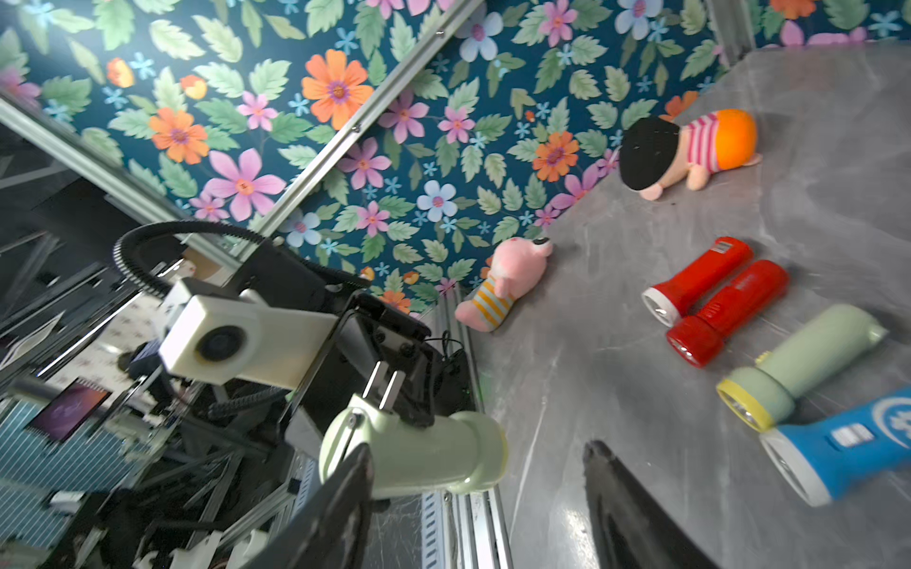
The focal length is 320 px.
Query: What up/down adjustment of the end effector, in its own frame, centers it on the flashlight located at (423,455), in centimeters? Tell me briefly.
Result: It's 5.9 cm down.
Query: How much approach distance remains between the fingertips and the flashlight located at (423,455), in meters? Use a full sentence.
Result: Along the gripper's pointing direction, the flashlight located at (423,455) lies ahead of the fingertips by 0.044 m.
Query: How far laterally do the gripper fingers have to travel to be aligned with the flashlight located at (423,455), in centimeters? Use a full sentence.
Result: In the left-right direction, the flashlight located at (423,455) is displaced from the claw by 2.4 cm left.
